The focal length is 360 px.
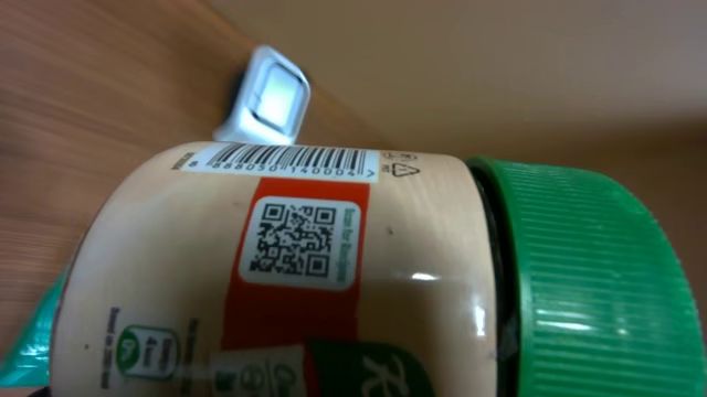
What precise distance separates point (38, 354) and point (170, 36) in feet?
1.197

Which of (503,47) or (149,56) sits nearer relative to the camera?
(149,56)

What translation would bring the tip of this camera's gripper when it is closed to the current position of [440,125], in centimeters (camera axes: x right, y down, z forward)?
(18.1, -19.2, 66.5)

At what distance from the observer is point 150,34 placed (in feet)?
1.389

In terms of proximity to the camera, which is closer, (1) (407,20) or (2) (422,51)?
(1) (407,20)

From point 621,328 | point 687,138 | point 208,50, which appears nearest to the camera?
point 621,328

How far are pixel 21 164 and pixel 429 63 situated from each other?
533mm

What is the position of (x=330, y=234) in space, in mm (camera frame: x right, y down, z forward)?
(-4, 6, 62)

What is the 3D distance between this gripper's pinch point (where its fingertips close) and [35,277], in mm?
349

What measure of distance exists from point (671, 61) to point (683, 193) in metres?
0.358

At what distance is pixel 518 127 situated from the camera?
2.450 ft

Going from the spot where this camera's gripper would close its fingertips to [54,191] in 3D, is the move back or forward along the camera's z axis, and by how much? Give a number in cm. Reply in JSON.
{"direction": "forward", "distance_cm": 23.2}

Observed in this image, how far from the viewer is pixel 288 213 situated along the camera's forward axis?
6.5 centimetres

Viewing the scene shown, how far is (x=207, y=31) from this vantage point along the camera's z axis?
0.486 m

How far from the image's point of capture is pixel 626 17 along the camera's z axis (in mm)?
467

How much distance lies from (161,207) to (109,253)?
12 millimetres

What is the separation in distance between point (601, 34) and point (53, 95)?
26.28 inches

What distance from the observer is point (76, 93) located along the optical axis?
355mm

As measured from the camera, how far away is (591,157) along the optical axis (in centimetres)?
84.7

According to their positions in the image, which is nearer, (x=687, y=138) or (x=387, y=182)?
(x=387, y=182)

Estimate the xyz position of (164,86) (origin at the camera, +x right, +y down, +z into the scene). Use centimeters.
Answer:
(-22.9, -13.5, 42.6)

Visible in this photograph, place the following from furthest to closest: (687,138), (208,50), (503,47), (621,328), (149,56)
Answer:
(687,138) → (503,47) → (208,50) → (149,56) → (621,328)

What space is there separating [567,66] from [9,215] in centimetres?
72.0

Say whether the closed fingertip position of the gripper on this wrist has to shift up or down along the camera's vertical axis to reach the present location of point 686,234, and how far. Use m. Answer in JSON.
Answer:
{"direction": "down", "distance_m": 0.039}

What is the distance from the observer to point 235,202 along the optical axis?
0.067m

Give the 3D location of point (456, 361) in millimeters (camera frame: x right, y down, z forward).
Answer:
(15, 24, 54)

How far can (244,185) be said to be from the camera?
2.75 inches
